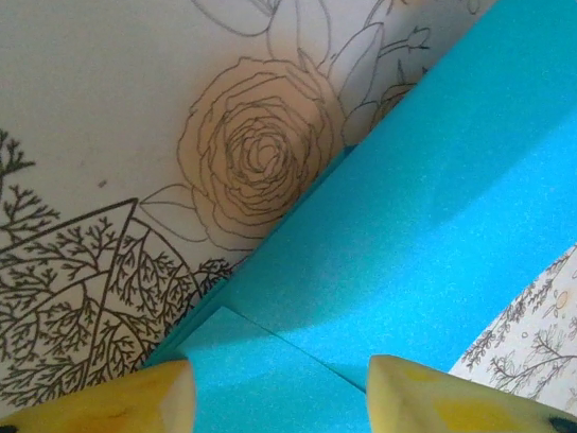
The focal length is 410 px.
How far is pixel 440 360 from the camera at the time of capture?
139mm

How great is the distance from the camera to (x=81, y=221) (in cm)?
7.2

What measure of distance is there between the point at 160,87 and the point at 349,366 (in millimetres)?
87

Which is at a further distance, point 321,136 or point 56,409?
point 321,136

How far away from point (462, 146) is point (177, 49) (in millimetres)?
72

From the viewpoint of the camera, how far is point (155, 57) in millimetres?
72

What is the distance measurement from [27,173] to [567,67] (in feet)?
0.414

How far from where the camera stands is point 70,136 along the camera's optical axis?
0.068 meters

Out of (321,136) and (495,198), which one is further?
(495,198)

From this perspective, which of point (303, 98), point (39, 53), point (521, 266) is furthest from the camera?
point (521, 266)

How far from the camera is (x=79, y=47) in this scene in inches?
2.56

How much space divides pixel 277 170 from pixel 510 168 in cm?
6.8

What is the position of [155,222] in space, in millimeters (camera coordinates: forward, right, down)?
(79, -26, 1)

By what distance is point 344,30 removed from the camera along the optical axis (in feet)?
0.298

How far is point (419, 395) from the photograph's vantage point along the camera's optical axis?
7.1 cm

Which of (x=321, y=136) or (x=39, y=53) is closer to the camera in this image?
(x=39, y=53)

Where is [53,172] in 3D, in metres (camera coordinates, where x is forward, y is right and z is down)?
(0.068, -0.039, -0.007)

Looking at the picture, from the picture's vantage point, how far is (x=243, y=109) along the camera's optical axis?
8.3 centimetres

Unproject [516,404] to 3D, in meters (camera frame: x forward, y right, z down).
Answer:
(0.068, 0.037, 0.031)

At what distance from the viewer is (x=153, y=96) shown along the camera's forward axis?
7.3cm

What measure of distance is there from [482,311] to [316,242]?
0.257 feet

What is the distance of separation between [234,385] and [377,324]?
0.042 metres

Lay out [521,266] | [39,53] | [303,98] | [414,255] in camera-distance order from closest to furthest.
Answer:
1. [39,53]
2. [303,98]
3. [414,255]
4. [521,266]
